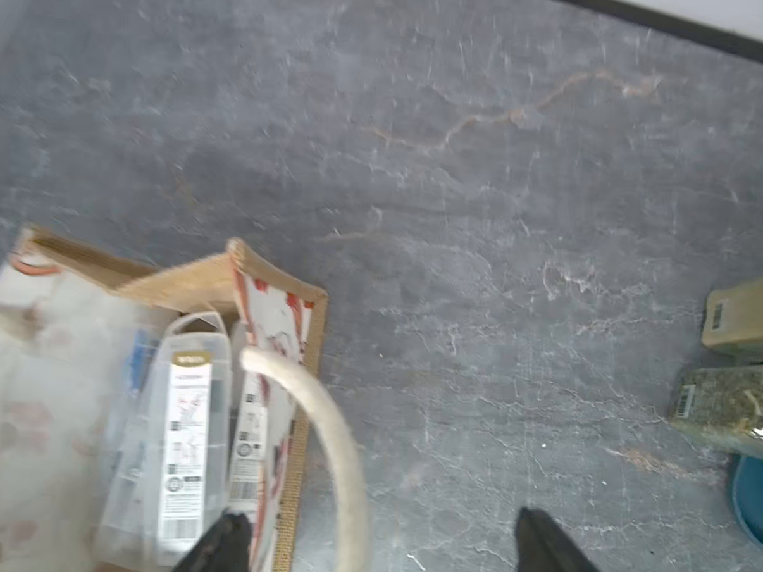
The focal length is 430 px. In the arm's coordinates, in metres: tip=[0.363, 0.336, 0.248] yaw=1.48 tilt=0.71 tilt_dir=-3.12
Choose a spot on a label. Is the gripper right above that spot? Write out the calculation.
Label: pixel (181, 496)
Where the gripper would land: (416, 442)
Offset right in the image ≈ -0.131 m
Offset up in the image ≈ -0.022 m
Image right, in the arm's axes = (cos(yaw), sin(yaw)) = (cos(1.48), sin(1.48)) = (0.091, 0.996)
Image up, in the arm's axes = (-sin(yaw), cos(yaw)) = (-0.996, 0.091)
Move = offset right * image right + offset up * image up = -0.131 * (0.091, 0.996) + (-0.022) * (-0.996, 0.091) = (0.010, -0.132) m
Target = tip + move = (0.363, 0.336) + (0.010, -0.132) = (0.373, 0.204) m
Length of the move = sqrt(0.010^2 + (-0.132)^2) = 0.132 m
Lined up (within 0.02 m)? 0.132 >= 0.02, so no
